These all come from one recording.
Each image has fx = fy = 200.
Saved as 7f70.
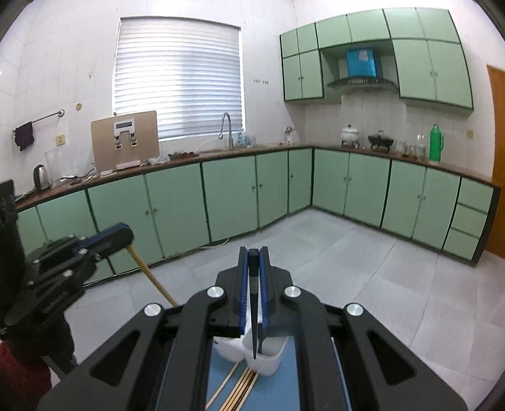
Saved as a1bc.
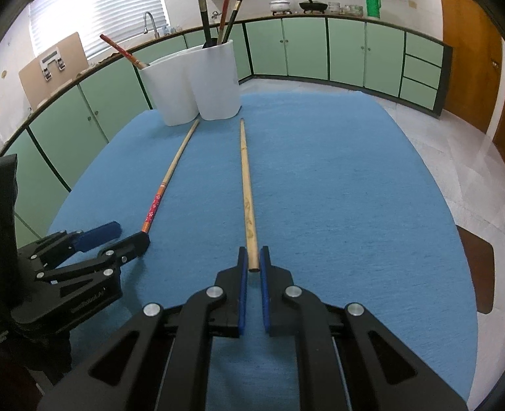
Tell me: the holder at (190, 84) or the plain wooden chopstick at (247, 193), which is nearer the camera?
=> The plain wooden chopstick
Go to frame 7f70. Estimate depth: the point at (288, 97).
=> 7.9 feet
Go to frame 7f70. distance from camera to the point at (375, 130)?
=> 6.5 feet
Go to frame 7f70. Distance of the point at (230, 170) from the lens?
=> 5.3 feet
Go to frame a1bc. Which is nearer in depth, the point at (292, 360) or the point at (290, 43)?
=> The point at (292, 360)
